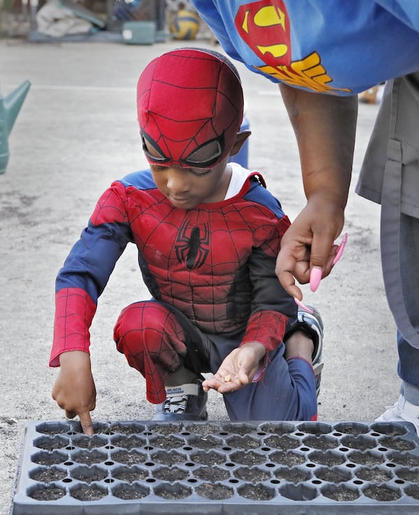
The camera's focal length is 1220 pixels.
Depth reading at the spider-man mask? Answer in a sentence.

From the viewpoint of this photo, the spider-man mask is 183 cm away.

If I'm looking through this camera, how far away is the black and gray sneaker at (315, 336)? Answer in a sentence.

The scene depth at the black and gray sneaker at (315, 336) is 205 cm.

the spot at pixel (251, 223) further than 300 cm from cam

no

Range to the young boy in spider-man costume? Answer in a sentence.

The young boy in spider-man costume has a depth from the camera of 194 cm.

